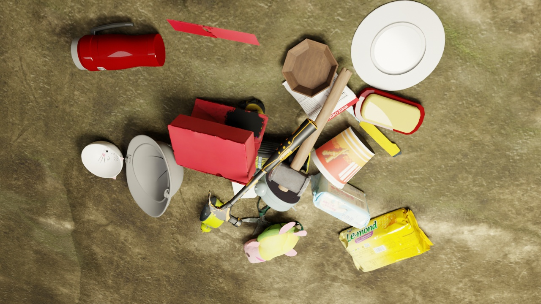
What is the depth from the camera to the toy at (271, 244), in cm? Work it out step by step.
Edges: (243, 246), (306, 234)
Physical size across the view: about 19.6 cm
Size in pixels = sqrt((306 - 243)^2 + (246 - 234)^2) = 64 px
Focal length: about 390 px
Depth = focal length * physical size / size in pixels = 390 * 19.6 / 64 = 119.4 cm
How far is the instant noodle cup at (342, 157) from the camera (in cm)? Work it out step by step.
Edges: (321, 173), (360, 135)
Physical size across the view: about 14.2 cm
Size in pixels = sqrt((360 - 321)^2 + (173 - 135)^2) = 54 px
Depth = focal length * physical size / size in pixels = 390 * 14.2 / 54 = 102.6 cm
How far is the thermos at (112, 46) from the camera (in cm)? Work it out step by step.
Edges: (70, 50), (163, 42)
Physical size across the view: about 22.2 cm
Size in pixels = sqrt((163 - 70)^2 + (50 - 42)^2) = 93 px
Depth = focal length * physical size / size in pixels = 390 * 22.2 / 93 = 93.1 cm
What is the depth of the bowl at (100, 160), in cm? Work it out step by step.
Edges: (81, 159), (123, 159)
Physical size across the view: about 12.2 cm
Size in pixels = 123 - 81 = 42 px
Depth = focal length * physical size / size in pixels = 390 * 12.2 / 42 = 113.3 cm
